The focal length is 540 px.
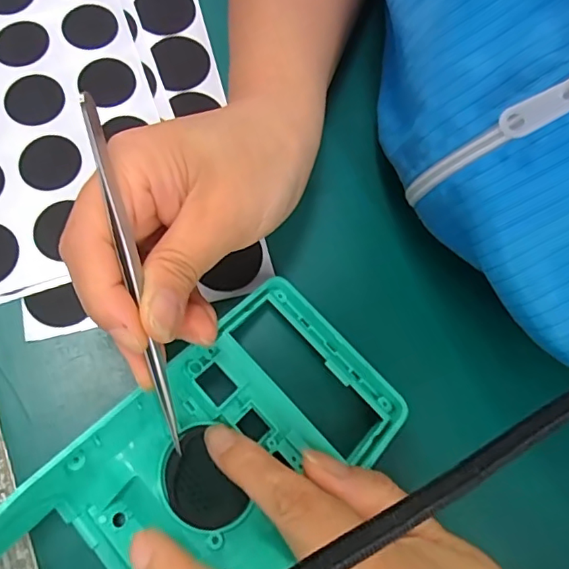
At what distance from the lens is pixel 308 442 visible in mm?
219

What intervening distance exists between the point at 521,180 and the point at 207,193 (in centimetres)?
10.7

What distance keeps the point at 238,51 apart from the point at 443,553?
0.206m

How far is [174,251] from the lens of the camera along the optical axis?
186mm

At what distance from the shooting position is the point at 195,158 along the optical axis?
0.183 metres

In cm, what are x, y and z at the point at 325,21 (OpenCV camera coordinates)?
(1.8, -12.0, 23.5)

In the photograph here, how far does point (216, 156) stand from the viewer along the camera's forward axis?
0.184 m

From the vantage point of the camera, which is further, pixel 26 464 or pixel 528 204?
pixel 26 464

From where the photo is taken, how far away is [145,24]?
0.277m

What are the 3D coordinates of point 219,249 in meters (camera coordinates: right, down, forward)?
(-0.024, -0.013, 0.193)

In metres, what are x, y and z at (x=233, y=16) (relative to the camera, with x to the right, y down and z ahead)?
(-0.024, -0.127, 0.240)

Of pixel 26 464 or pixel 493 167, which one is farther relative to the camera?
pixel 26 464

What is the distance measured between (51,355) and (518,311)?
18.9cm

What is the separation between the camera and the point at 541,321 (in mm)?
210

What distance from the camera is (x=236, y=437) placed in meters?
0.211

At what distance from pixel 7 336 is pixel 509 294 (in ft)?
0.671

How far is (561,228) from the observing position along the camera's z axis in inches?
7.77

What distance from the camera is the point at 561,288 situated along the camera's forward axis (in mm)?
203

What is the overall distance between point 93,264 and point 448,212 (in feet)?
0.450

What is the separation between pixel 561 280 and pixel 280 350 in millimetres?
112
